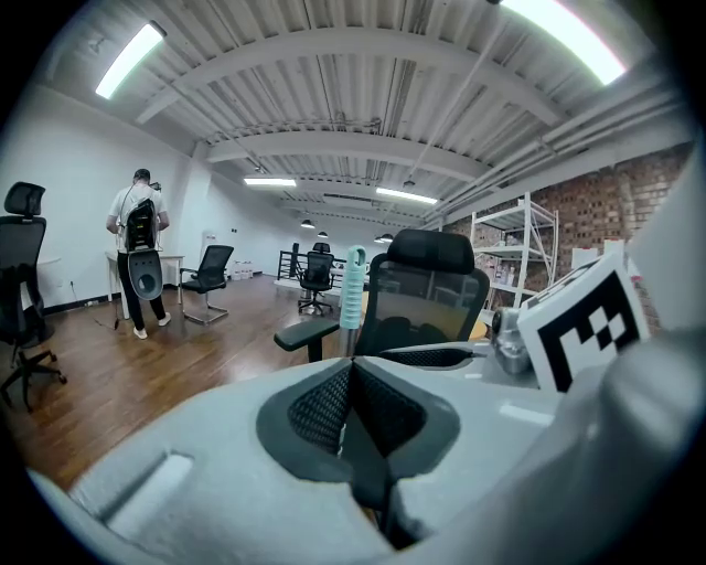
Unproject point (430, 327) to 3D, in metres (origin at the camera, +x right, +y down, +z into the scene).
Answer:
(0.312, 0.189, 0.615)

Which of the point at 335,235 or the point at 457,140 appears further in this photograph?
the point at 335,235

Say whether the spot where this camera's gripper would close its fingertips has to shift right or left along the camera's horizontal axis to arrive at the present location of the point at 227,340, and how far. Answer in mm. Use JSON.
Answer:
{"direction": "left", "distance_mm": 1330}

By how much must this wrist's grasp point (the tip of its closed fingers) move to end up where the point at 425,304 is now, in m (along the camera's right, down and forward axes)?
(0.287, 0.045, 0.530)

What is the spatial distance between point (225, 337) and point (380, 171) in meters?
3.935

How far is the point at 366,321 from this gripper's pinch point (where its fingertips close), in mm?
617

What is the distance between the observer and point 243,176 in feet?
11.484

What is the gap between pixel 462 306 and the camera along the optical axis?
583 millimetres

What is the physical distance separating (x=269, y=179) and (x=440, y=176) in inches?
134.51

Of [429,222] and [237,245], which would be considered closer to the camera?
[237,245]

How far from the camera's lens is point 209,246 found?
4.882ft

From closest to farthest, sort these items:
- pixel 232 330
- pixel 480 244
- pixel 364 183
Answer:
pixel 232 330 < pixel 480 244 < pixel 364 183

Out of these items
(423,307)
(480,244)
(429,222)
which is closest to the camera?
(423,307)

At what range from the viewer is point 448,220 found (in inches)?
156.22

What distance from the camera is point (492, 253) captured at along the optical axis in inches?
69.96

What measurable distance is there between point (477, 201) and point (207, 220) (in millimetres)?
5772

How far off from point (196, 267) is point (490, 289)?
5.513 meters

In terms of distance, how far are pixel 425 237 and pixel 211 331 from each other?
2.241 m

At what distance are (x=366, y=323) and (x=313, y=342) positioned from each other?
0.917 ft

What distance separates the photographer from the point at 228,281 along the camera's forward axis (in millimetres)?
3741

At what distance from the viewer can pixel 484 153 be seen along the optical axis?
179.0cm

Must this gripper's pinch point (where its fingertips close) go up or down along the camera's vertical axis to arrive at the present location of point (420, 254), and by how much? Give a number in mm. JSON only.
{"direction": "up", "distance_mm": 158}

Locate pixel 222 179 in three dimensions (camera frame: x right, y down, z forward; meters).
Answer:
(-2.997, -2.320, 2.912)

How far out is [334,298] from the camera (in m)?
3.994

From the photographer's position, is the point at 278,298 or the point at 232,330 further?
the point at 278,298

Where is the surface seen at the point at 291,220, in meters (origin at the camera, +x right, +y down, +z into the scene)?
(-2.338, -2.306, 6.020)

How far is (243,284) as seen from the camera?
12.664 feet
